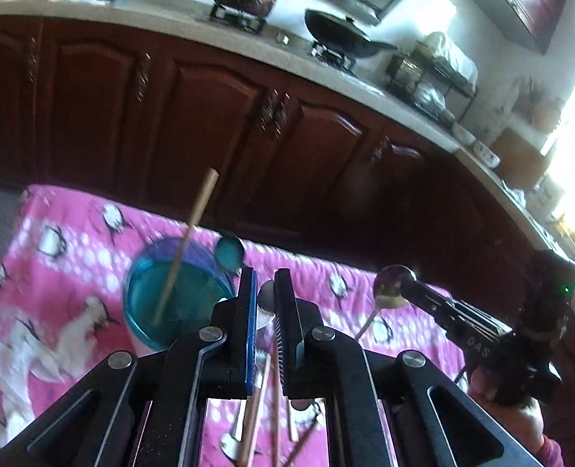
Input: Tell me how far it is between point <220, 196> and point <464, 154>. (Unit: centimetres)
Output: approximately 102.0 cm
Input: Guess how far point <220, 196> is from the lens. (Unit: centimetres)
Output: approximately 106.5 cm
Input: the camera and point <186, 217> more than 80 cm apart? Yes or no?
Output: yes
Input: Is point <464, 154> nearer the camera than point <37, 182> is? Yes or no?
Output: no
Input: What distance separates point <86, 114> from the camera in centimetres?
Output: approximately 71.6 cm
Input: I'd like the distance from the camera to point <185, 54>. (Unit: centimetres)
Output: approximately 67.1 cm
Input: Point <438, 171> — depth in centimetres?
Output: approximately 116.0 cm
